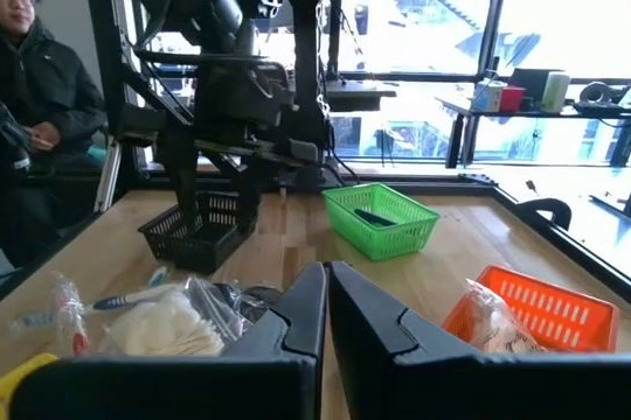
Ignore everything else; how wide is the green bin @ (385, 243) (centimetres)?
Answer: 16.6
